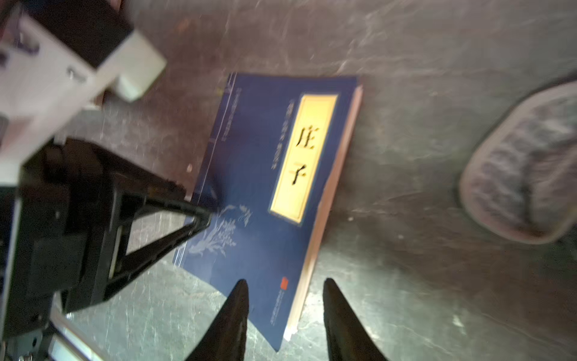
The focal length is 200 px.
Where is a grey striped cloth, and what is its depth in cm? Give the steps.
Pixel: (524, 174)
Edge pixels: (517, 104), (517, 241)
Apparent size = 241 − 104 = 137 px
Actual size ≈ 9.2 cm
Depth = focal length × actual size / apparent size = 200 × 9.2 / 137 = 13.4 cm
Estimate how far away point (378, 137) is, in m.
0.172
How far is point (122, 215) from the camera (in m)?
0.108
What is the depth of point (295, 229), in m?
0.151
